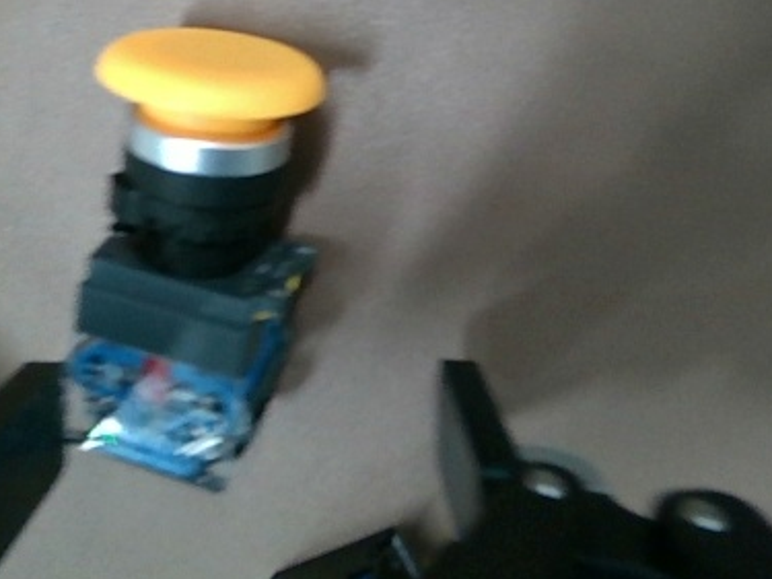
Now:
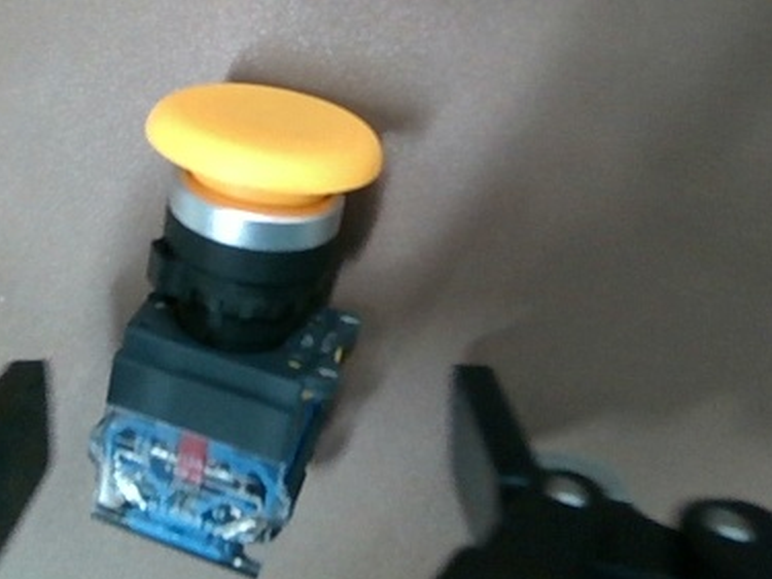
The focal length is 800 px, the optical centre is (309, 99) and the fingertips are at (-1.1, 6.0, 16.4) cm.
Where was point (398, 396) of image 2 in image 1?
[362, 330]
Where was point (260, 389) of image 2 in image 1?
[216, 311]
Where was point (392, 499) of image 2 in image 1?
[354, 427]
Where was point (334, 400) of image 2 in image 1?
[293, 326]
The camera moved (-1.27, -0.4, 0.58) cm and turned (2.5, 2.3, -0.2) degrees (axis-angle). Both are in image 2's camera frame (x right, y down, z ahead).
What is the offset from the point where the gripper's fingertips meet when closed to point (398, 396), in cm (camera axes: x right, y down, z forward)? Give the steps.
Same point in image 1: (362, 330)
Lens distortion: small
With the camera's turn undone = (362, 330) rotated by (-2.5, -2.3, 0.2) degrees = (329, 368)
Parallax in x = 329 - 398 = -69 px
Pixels from centre = 329 - 309 = 20 px
Depth = (focal length · move right - pixels from centre · move ahead) / parallax = (800 · (-1.27) - 20 · 0.58) / (-69) = (-1016 - 11.6) / (-69) = -1027.6 / (-69) = 14.9 cm
Right of the camera = (x - centre x) · depth / focal length = (398 - 309) · 14.9 / 800 = 1.7 cm
Down from the camera = (y - centre y) · depth / focal length = (396 - 99) · 14.9 / 800 = 5.5 cm
From the fingertips = (right, down, depth) - fingertips = (1.7, 5.5, 14.9) - (-1.1, 6.0, 16.4) = (2.8, -0.5, -1.5) cm
Would closing now pinch that exact spot? maybe
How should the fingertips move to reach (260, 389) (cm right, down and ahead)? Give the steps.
Same point in image 1: (216, 311)
Lens distortion: small
With the camera's turn undone = (216, 311) rotated by (-2.5, -2.3, 0.2) degrees = (181, 350)
Parallax in x = 181 - 260 = -79 px
Pixels from centre = 181 - 309 = -128 px
Depth = (focal length · move right - pixels from centre · move ahead) / parallax = (800 · (-1.27) - (-128) · 0.58) / (-79) = (-1016 - (-74.24)) / (-79) = -941.76 / (-79) = 11.9 cm
Right of the camera = (x - centre x) · depth / focal length = (260 - 309) · 11.9 / 800 = -0.7 cm
Down from the camera = (y - centre y) · depth / focal length = (389 - 99) · 11.9 / 800 = 4.3 cm
From the fingertips = (right, down, depth) - fingertips = (-0.7, 4.3, 11.9) - (-1.1, 6.0, 16.4) = (0.4, -1.7, -4.5) cm
Would closing now pinch that exact spot? no
